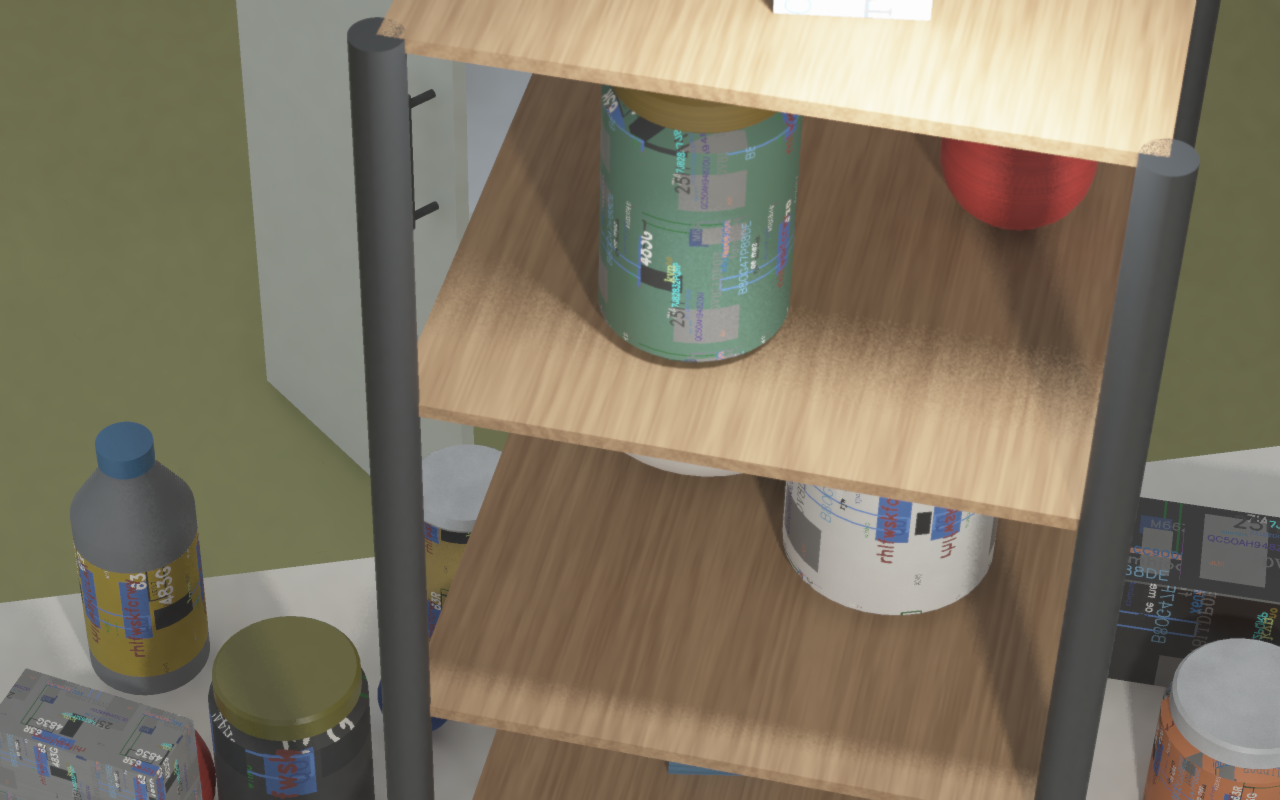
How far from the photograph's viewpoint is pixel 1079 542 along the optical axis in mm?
1120

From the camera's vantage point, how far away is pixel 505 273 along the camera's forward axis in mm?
1212

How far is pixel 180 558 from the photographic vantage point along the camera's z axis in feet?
5.463

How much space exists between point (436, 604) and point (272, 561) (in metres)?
1.397

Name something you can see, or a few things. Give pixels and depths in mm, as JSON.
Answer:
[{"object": "bottle", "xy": [139, 567], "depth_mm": 1652}]

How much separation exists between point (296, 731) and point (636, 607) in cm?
29.3

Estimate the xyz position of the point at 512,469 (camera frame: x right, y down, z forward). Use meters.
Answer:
(-0.055, 0.030, 1.371)

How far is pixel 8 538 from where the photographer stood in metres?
3.084

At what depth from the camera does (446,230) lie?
110.12 inches

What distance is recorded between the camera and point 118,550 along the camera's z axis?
1644 mm

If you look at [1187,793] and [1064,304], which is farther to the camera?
[1187,793]

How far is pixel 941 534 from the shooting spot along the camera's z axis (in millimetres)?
1275

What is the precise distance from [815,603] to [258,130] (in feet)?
5.862

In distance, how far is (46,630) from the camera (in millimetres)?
1753

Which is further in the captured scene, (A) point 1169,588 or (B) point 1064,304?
(A) point 1169,588

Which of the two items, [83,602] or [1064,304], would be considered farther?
[83,602]

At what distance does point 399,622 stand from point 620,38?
0.286 metres

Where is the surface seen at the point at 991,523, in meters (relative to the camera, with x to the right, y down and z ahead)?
(0.145, 0.051, 1.300)
